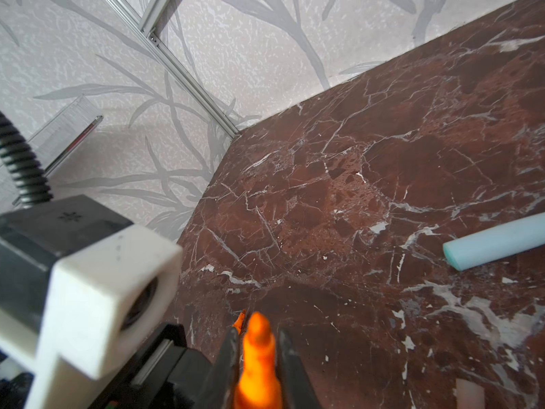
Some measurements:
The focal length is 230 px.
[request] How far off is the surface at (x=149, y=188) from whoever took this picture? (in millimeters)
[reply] 665 mm
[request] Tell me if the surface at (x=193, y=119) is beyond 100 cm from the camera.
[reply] no
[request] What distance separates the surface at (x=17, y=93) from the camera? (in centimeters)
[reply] 47.0 cm
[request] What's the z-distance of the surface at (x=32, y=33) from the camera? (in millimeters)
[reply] 493 mm
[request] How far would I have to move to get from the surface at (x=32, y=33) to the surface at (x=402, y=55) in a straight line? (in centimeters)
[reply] 81.8 cm
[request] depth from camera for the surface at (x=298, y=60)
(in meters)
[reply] 0.597 m
